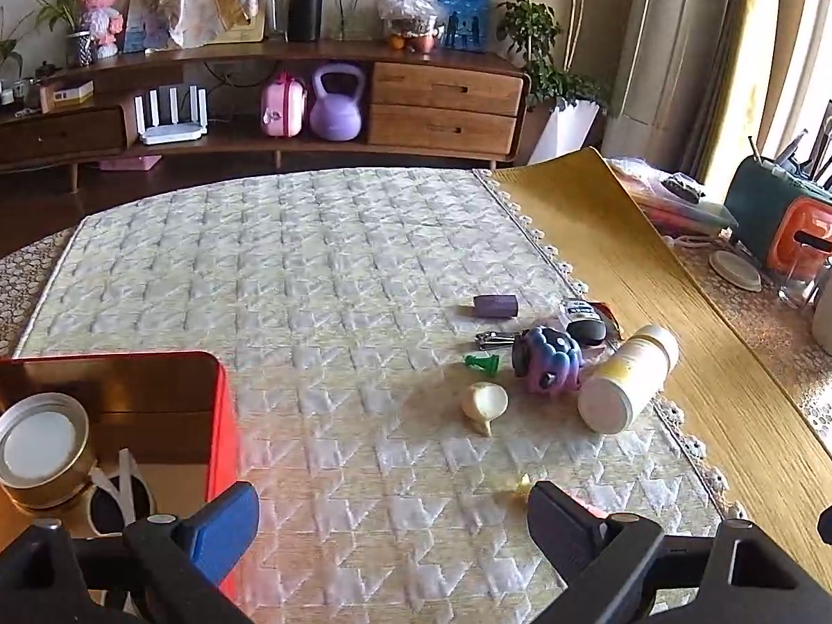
Q: Planning a pinch grasp on the purple toy located at x=544, y=355: how wide is it (mm)? Number only.
A: 50
Q: camera to the purple toy located at x=544, y=355 distance pls
[mm] Number only.
A: 346
